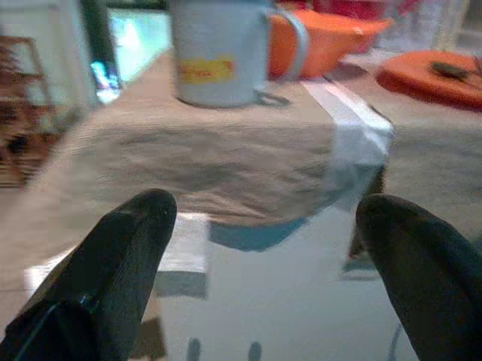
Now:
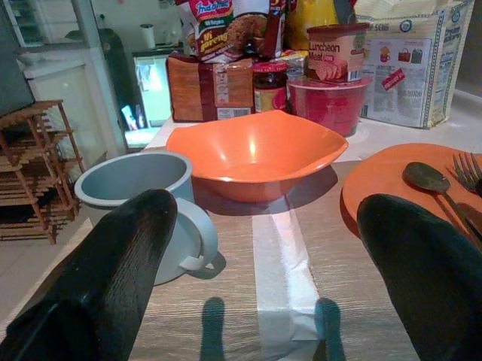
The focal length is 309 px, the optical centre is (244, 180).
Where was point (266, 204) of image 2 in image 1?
[310, 78]
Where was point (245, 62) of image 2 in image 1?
out of view
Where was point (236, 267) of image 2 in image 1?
[302, 103]
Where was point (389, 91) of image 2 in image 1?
[404, 15]
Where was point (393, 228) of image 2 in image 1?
on the gripper
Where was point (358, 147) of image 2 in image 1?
[375, 60]
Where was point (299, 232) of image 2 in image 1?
[349, 91]
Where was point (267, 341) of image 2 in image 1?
[336, 161]
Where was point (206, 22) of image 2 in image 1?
out of view
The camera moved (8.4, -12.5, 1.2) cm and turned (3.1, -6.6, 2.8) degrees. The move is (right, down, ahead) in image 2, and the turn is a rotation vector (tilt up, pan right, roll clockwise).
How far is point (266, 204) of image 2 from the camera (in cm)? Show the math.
In image 1: (310, 78)
Lens distortion: small
With the camera's turn undone = (310, 78) rotated by (-3.1, 6.6, -2.8) degrees = (342, 89)
Shift in y = 89 - 204 = -115 px
Pixels from centre = 89 - 180 = -91 px
Depth = (focal length * move down - pixels from centre * move ahead) / shift = (309 * (-12.5) - (-91) * 1.2) / (-115) = (-3862.5 - (-109.2)) / (-115) = -3753.3 / (-115) = 32.6 cm
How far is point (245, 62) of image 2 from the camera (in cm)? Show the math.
In image 1: out of view, so can't triangulate
Depth: about 53.8 cm
